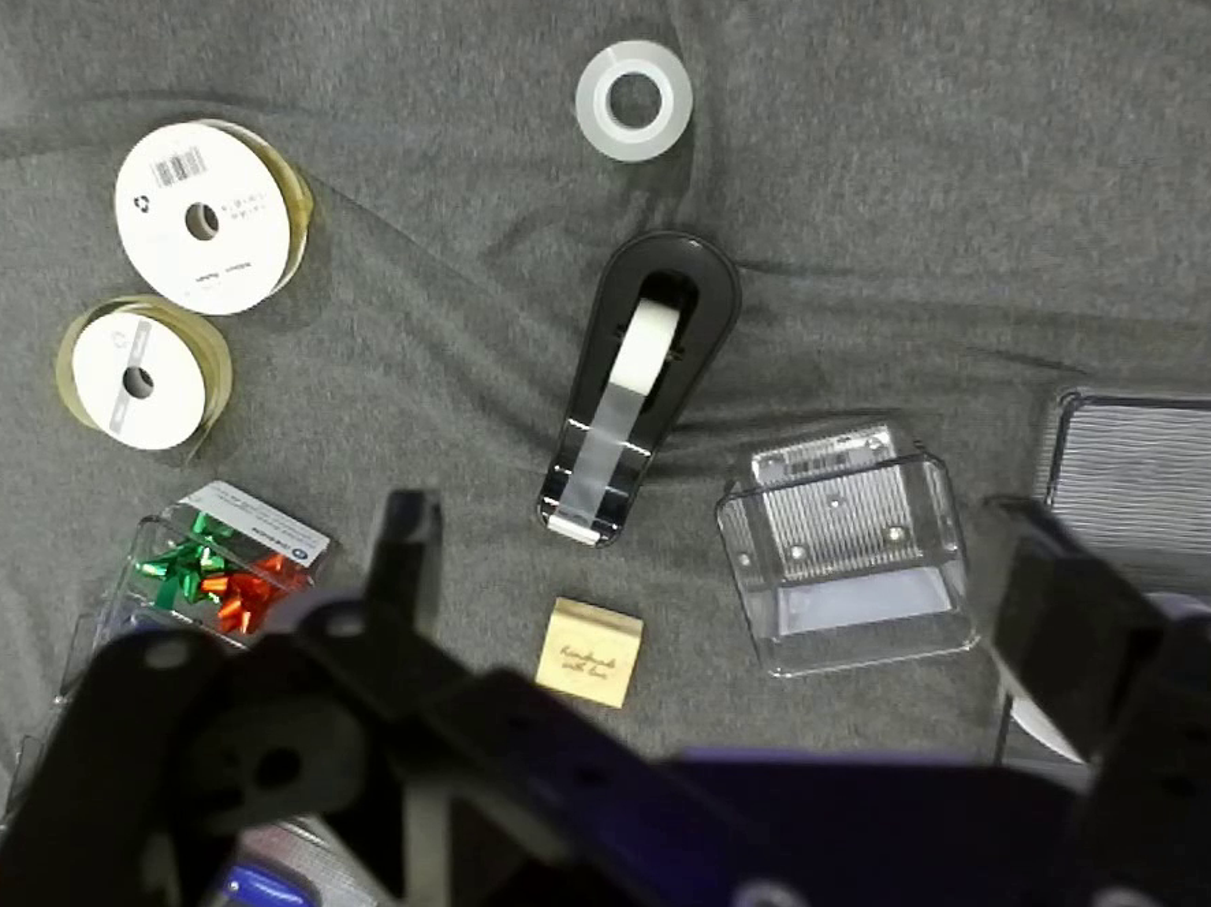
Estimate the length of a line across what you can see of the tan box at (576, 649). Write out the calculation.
True span ≈ 5.4 cm
Edge pixels: (544, 640), (635, 665)
Apparent span = sqrt((635 - 544)^2 + (665 - 640)^2) = 94 px
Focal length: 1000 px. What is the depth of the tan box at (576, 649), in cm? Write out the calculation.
Depth = focal length * true span / apparent span = 1000 * 5.4 / 94 = 57.4 cm
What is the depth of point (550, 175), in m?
0.50
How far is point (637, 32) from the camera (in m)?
0.47
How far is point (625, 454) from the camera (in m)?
0.50
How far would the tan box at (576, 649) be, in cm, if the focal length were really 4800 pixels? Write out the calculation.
Depth = focal length * true span / apparent span = 4800 * 5.4 / 94 = 275.7 cm
